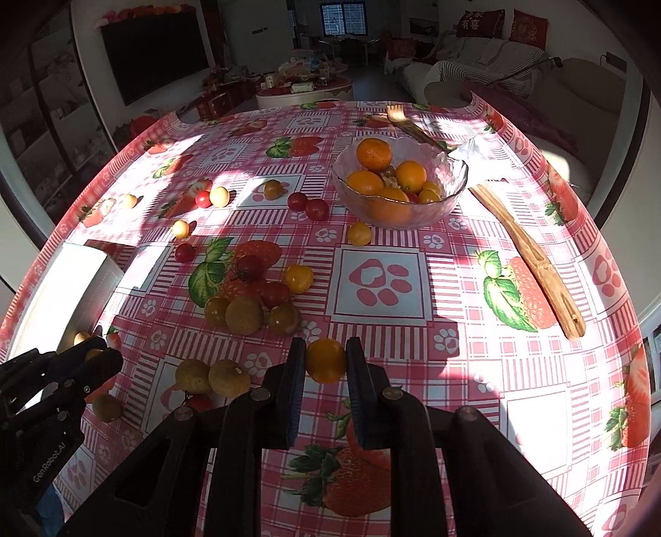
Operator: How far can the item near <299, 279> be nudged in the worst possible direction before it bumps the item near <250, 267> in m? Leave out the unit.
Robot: 0.025
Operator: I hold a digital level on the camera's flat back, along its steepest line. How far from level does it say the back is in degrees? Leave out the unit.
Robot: 38
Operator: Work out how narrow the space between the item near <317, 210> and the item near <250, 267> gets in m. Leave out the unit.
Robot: 0.064
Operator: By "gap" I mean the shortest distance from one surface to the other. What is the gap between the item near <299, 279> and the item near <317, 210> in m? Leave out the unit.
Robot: 0.066
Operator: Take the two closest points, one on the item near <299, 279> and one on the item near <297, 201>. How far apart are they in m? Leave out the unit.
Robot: 0.083
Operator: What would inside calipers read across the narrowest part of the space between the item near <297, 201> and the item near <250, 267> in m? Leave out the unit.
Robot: 0.071
